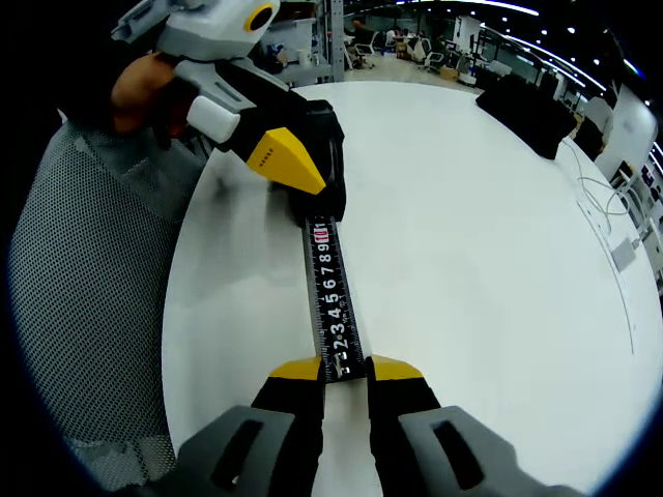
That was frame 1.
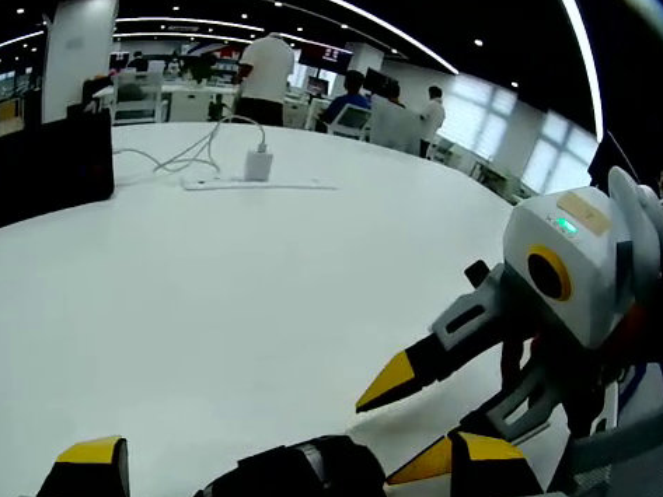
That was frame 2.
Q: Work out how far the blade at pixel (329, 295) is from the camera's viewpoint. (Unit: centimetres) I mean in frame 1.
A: 13.3 cm
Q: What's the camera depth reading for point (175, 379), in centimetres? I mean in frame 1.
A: 11.4 cm
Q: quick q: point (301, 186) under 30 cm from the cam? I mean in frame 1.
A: yes
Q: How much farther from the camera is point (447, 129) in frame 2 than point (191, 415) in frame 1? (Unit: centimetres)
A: 532.7 cm
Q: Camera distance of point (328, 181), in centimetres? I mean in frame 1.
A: 14.8 cm
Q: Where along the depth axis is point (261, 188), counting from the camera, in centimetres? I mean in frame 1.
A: 20.9 cm
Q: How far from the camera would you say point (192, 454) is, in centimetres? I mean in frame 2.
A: 13.1 cm
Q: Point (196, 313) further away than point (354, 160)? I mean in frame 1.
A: no
